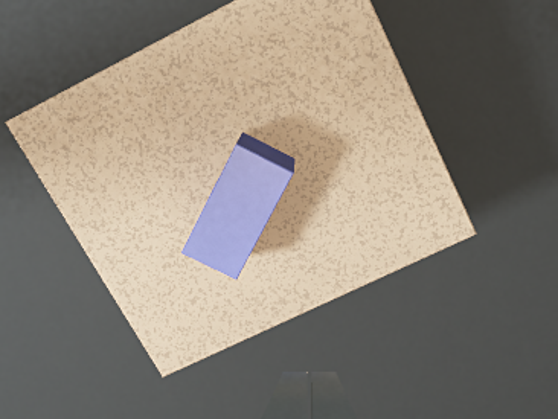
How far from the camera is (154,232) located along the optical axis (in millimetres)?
394

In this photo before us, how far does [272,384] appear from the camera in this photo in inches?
20.71

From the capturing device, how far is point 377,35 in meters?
0.358

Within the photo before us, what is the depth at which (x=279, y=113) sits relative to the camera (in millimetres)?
372

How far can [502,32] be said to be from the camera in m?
0.445

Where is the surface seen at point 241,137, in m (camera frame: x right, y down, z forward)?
(-0.020, -0.038, 0.359)

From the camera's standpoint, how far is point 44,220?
0.496m

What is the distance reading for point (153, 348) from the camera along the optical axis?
1.361 ft

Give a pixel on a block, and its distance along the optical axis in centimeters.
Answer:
(240, 206), 35.0 centimeters

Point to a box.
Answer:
[182, 130]

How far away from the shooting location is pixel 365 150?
1.231 ft
